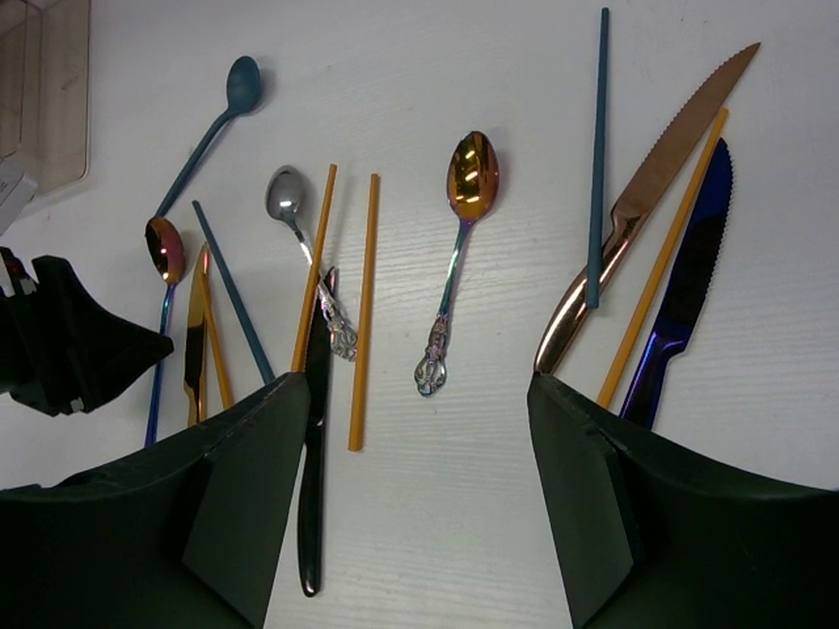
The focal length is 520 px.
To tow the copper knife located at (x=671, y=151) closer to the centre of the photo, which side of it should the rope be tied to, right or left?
left
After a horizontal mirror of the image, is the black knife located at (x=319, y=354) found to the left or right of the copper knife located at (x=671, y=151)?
right
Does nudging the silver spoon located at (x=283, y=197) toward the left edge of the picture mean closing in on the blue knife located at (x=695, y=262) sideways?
no
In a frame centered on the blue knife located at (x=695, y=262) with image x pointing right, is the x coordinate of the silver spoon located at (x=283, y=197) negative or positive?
negative
